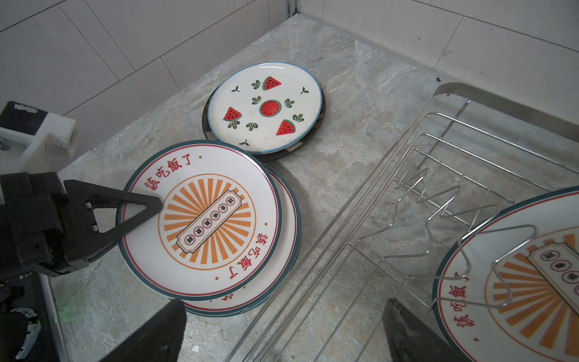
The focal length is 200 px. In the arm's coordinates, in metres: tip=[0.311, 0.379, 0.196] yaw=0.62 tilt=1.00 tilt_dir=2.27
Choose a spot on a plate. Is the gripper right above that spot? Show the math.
Plate: pixel (190, 253)
Spot straight below the gripper: (294, 316)
Gap right in the picture ≈ -0.115 m
Gap up in the picture ≈ 0.060 m
Picture right, in the arm's axes = (cos(yaw), sin(yaw)) = (cos(0.62), sin(0.62)) = (0.814, 0.581)
Picture up, in the arm's axes = (-sin(yaw), cos(yaw)) = (-0.581, 0.814)
Move = gap right × picture right + gap up × picture up = -0.115 × (0.814, 0.581) + 0.060 × (-0.581, 0.814) = (-0.128, -0.018) m
Goal = tip + move = (0.311, 0.379) + (-0.128, -0.018) = (0.183, 0.361) m
Distance to move = √((-0.128)² + (-0.018)²) = 0.129 m
Lined up (within 0.02 m)? 0.129 ≥ 0.02, so no
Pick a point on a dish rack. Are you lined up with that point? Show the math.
Dish rack: pixel (469, 162)
Spot straight below the gripper: (294, 316)
Gap right in the picture ≈ 0.272 m
Gap up in the picture ≈ 0.186 m
Picture right, in the arm's axes = (cos(yaw), sin(yaw)) = (cos(0.62), sin(0.62)) = (0.814, 0.581)
Picture up, in the arm's axes = (-sin(yaw), cos(yaw)) = (-0.581, 0.814)
Move = gap right × picture right + gap up × picture up = 0.272 × (0.814, 0.581) + 0.186 × (-0.581, 0.814) = (0.113, 0.309) m
Goal = tip + move = (0.311, 0.379) + (0.113, 0.309) = (0.424, 0.688) m
Distance to move = √(0.113² + 0.309²) = 0.329 m
Lined up (within 0.02 m)? 0.329 ≥ 0.02, so no
